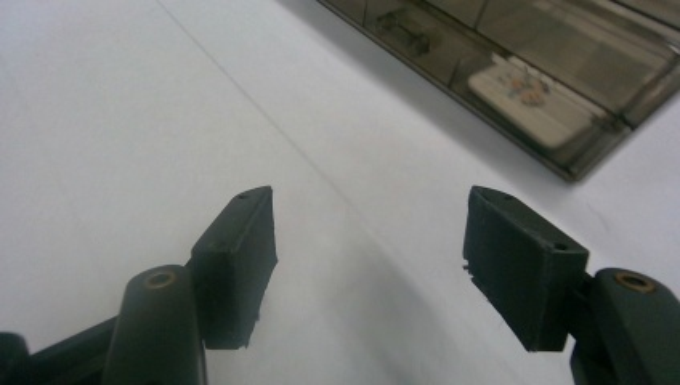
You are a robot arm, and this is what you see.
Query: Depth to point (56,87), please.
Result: 17.6 cm
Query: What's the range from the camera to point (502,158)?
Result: 16.9 cm
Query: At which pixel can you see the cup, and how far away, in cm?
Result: No cup in this image
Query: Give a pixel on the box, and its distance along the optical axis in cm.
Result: (514,55), 15.6 cm
